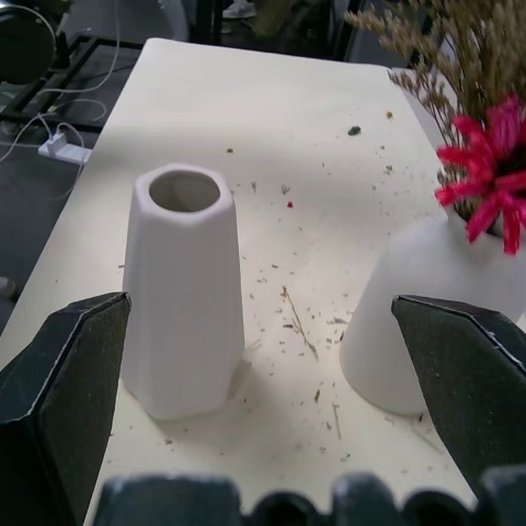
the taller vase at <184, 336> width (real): 2.1 in
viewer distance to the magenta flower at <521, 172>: 5.7 in
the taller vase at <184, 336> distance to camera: 8.0 in
